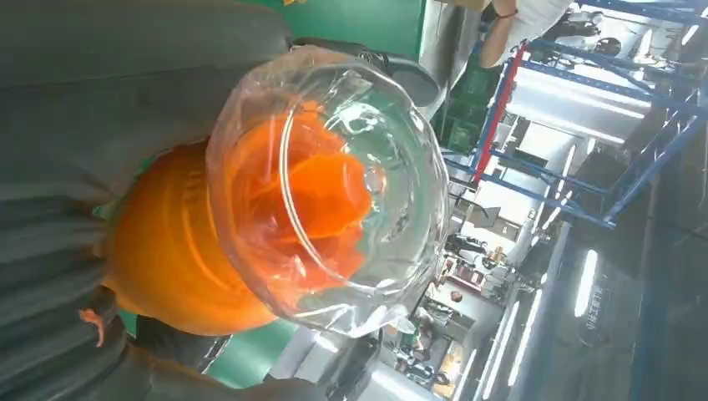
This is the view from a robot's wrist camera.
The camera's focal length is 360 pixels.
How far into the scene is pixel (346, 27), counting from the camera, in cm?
55.2 centimetres
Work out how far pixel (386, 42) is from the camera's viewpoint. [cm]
68.7 centimetres
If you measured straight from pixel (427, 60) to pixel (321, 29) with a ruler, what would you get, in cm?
51.5 centimetres
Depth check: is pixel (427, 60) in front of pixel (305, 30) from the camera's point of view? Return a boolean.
False
